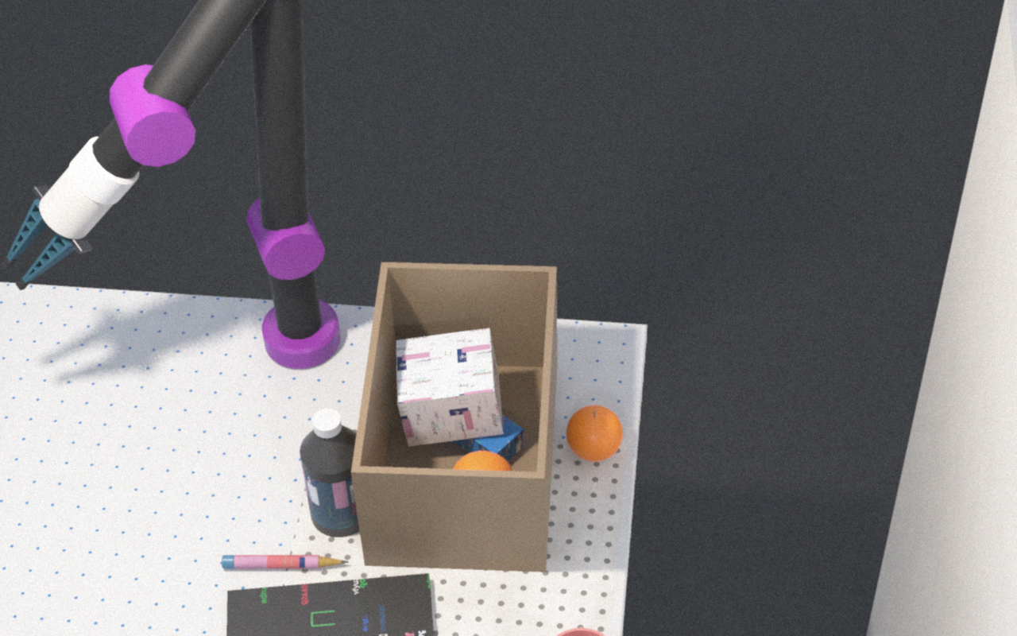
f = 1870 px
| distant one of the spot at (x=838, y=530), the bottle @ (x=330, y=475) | the spot at (x=838, y=530) |
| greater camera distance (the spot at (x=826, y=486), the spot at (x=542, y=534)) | the spot at (x=826, y=486) |
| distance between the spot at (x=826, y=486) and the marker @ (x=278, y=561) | 1.19 metres |
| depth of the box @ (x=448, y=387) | 2.08 metres |
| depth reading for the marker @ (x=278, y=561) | 2.05 metres |
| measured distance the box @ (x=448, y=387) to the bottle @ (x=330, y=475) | 0.17 metres |
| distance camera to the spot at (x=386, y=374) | 2.14 metres |
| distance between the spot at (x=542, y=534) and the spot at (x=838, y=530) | 1.03 metres |
